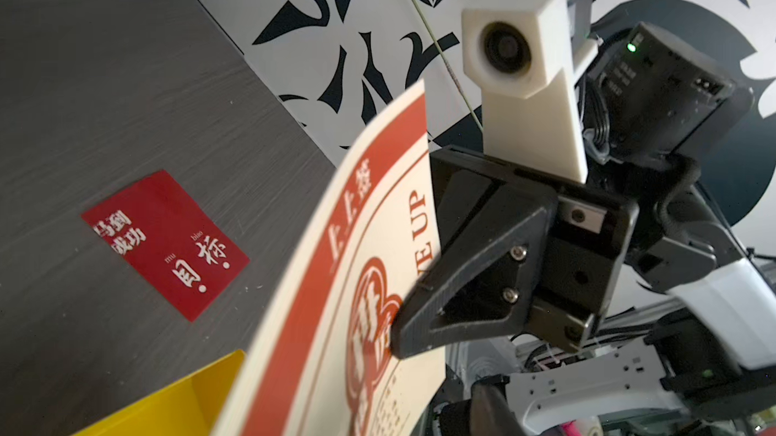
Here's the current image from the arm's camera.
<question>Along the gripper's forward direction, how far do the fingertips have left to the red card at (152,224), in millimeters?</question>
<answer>283 mm</answer>
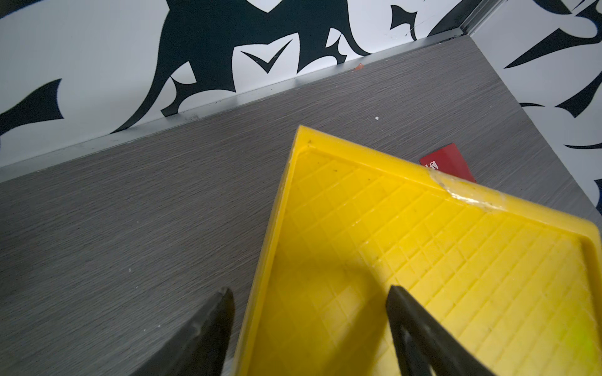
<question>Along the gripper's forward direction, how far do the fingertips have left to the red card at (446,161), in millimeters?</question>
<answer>322 mm</answer>
